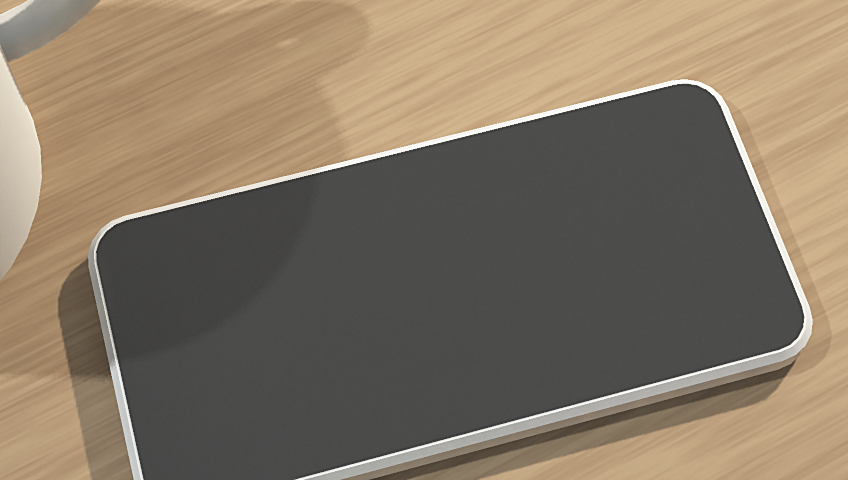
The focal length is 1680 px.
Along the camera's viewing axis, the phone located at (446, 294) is 35 cm out.
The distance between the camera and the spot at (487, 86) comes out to 38 cm.
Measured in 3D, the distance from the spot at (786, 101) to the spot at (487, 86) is 7 cm.
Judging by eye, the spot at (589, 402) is 34 cm from the camera.
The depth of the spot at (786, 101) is 38 cm.
